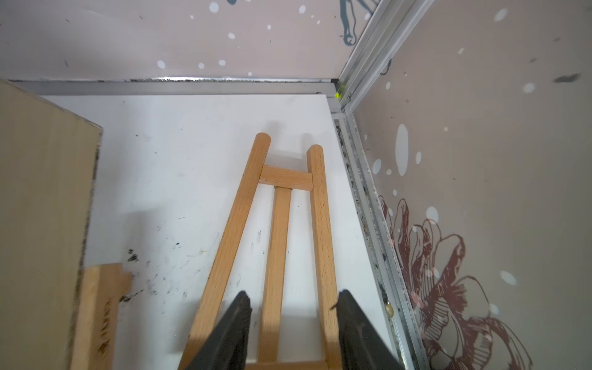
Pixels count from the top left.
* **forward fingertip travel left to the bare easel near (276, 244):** 4.7 inches
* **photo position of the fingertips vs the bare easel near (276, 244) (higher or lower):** lower
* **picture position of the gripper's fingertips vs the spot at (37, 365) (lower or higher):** higher
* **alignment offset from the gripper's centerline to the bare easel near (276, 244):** left 0.9 inches; down 3.0 inches
